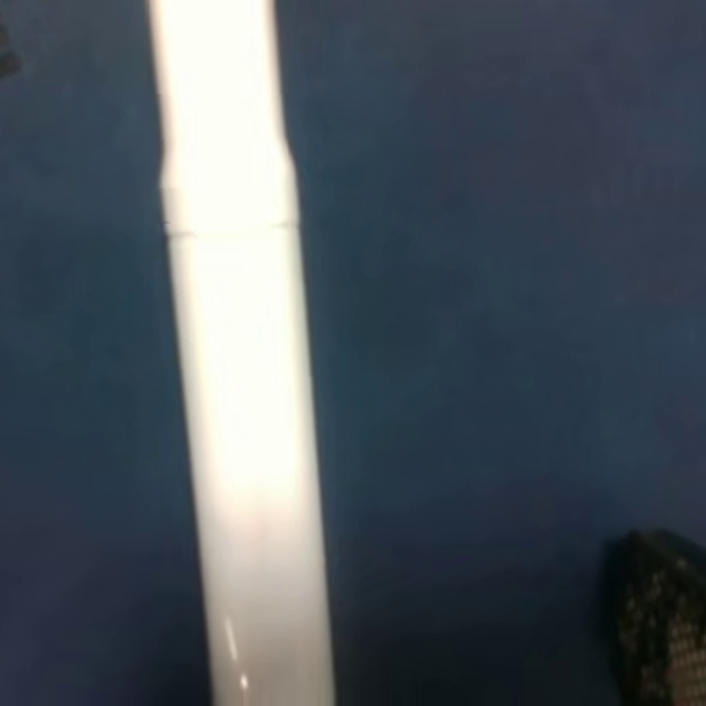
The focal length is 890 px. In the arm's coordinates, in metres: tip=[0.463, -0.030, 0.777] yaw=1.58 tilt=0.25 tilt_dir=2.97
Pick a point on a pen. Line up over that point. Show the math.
Pen: pixel (234, 368)
Spot straight below the gripper: (262, 577)
Offset right in the picture ~ -0.004 m
Offset up in the picture ~ 0.028 m
Picture right, in the arm's axes = (cos(yaw), sin(yaw)) = (cos(1.58), sin(1.58)) = (-0.009, 1.000)
Picture up, in the arm's axes = (-sin(yaw), cos(yaw)) = (-1.000, -0.009)
Move = offset right * picture right + offset up * picture up = -0.004 * (-0.009, 1.000) + 0.028 * (-1.000, -0.009) = (-0.028, -0.004) m
Target = tip + move = (0.463, -0.030) + (-0.028, -0.004) = (0.435, -0.034) m
Length of the move = sqrt((-0.028)**2 + (-0.004)**2) = 0.028 m
Lined up already (within 0.02 m)? 0.028 >= 0.02, so no
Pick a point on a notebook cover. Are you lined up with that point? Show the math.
Notebook cover: pixel (491, 294)
Spot straight below the gripper: (262, 577)
Offset right in the picture ~ 0.032 m
Offset up in the picture ~ 0.037 m
Picture right, in the arm's axes = (cos(yaw), sin(yaw)) = (cos(1.58), sin(1.58)) = (-0.009, 1.000)
Picture up, in the arm's axes = (-sin(yaw), cos(yaw)) = (-1.000, -0.009)
Move = offset right * picture right + offset up * picture up = 0.032 * (-0.009, 1.000) + 0.037 * (-1.000, -0.009) = (-0.037, 0.032) m
Target = tip + move = (0.463, -0.030) + (-0.037, 0.032) = (0.426, 0.002) m
Length of the move = sqrt((-0.037)**2 + 0.032**2) = 0.049 m
Lined up (within 0.02 m)? 0.049 >= 0.02, so no
